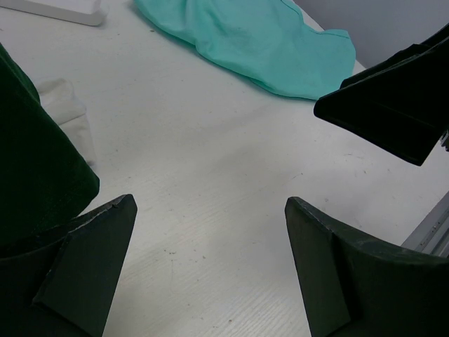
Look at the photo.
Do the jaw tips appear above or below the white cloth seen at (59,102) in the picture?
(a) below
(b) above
a
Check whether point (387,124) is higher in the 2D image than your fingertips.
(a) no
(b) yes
b
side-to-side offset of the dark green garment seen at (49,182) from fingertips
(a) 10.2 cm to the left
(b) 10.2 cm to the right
a
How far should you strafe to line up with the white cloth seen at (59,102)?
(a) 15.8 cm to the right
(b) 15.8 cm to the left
b
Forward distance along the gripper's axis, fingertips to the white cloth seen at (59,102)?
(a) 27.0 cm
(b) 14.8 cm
b
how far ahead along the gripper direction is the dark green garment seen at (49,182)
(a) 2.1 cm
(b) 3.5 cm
a
